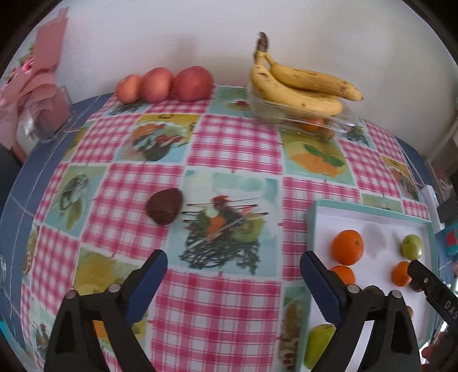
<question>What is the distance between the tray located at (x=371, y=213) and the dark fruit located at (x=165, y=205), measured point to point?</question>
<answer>9.2 inches</answer>
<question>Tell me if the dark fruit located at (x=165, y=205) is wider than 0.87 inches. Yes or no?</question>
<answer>Yes</answer>
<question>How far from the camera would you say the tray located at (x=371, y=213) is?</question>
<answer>6.5 inches</answer>
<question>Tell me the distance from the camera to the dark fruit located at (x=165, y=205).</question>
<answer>6.0 inches</answer>
